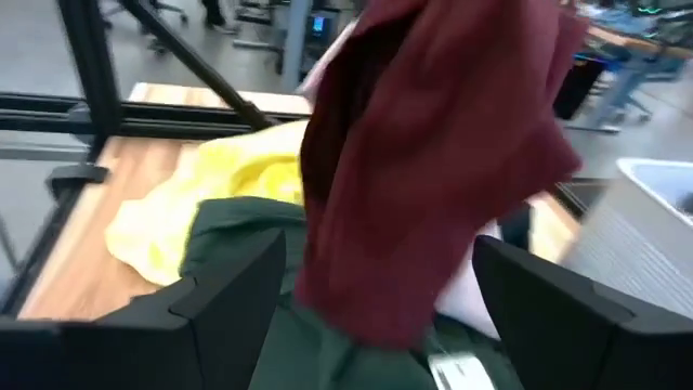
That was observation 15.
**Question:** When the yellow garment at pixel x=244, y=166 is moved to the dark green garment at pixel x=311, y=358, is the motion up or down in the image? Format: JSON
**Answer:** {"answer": "down"}

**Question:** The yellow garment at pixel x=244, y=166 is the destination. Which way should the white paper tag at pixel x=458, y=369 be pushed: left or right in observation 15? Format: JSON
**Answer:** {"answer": "left"}

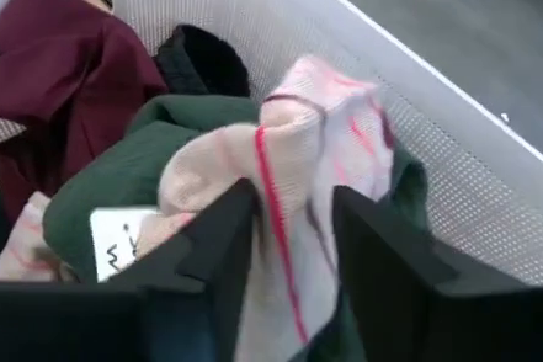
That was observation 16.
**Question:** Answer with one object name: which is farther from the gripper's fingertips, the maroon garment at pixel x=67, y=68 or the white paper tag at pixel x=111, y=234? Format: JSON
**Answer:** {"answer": "maroon garment"}

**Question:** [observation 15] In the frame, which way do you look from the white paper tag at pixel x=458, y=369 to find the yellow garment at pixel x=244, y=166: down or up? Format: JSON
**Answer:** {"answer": "up"}

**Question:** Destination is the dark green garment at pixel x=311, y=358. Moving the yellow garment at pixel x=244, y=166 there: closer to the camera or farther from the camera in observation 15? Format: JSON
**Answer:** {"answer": "closer"}

